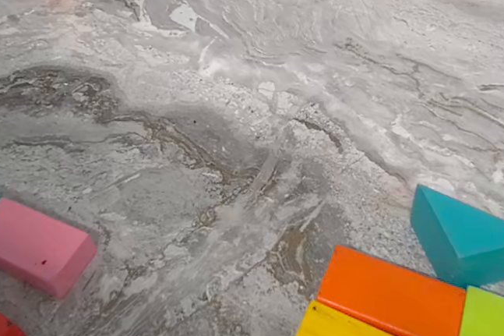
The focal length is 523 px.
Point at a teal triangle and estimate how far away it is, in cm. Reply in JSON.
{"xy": [474, 239], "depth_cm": 23.2}
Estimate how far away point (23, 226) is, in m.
0.269
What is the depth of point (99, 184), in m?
0.304
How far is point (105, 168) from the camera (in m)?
0.313
